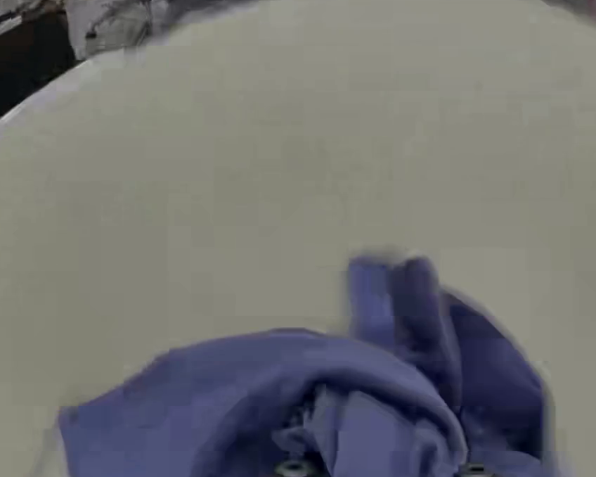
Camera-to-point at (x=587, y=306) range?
The estimated depth of the point at (x=587, y=306) from the camera is 27.8 cm.

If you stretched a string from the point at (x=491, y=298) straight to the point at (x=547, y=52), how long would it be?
Measured in 3D, the distance from the point at (x=491, y=298) to the point at (x=547, y=52) is 69.2 cm.

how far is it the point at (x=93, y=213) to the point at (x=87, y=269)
Measured point to point, the point at (x=93, y=213) and the point at (x=87, y=269) are 7.2 cm apart.

